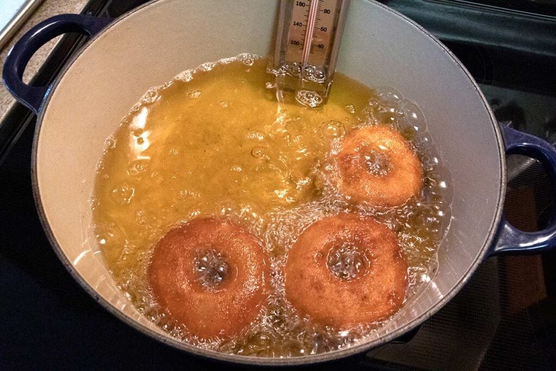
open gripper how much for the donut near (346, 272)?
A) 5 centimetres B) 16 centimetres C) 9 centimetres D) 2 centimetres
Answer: C
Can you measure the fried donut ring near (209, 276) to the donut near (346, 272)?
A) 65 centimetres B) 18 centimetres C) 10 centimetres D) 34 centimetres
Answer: C
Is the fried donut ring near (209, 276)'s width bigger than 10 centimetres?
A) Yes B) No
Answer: B
